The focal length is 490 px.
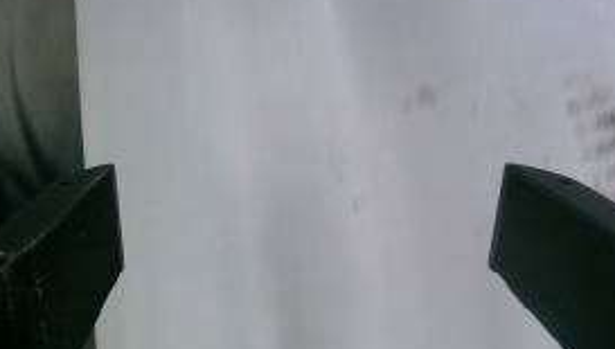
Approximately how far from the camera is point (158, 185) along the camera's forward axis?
219 millimetres

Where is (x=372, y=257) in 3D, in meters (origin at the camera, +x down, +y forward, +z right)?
(0.036, 0.214, 0.027)

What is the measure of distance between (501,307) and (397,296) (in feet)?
0.138

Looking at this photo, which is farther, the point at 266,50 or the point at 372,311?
the point at 266,50

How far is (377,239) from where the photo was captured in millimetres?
216

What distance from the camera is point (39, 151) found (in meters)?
0.346

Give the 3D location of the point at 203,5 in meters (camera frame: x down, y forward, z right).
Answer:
(-0.085, 0.239, -0.052)

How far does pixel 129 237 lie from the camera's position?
0.700 ft

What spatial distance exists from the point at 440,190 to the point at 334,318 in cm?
7.2

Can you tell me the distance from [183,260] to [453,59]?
6.06 inches

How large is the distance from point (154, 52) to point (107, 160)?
0.190ft

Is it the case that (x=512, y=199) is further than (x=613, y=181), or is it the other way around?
(x=613, y=181)

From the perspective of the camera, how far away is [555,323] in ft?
0.291

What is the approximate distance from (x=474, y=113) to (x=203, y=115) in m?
0.124

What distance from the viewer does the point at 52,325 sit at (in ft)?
0.227

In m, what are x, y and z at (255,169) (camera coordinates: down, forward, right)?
(-0.002, 0.221, -0.024)

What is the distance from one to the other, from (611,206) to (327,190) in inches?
5.54

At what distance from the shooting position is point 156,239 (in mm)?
214

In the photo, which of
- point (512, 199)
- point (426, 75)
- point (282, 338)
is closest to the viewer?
point (512, 199)

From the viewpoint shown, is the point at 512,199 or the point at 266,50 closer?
the point at 512,199

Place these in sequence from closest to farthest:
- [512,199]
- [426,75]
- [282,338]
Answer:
[512,199]
[282,338]
[426,75]

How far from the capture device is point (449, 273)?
0.700ft

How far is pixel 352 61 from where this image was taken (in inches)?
9.19
